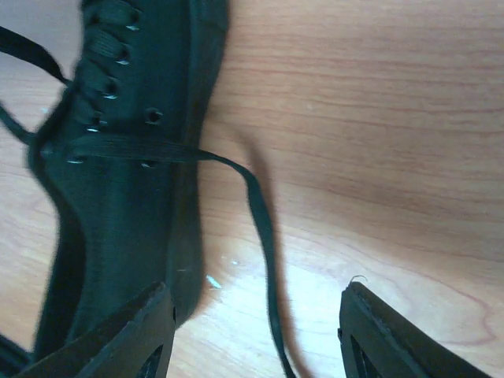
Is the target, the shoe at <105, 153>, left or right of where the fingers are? left
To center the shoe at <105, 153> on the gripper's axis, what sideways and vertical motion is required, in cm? Move 6.5 cm to the left and 2.8 cm up.
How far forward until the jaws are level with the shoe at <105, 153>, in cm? 5.2 cm ahead.
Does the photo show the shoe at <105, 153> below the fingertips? No.
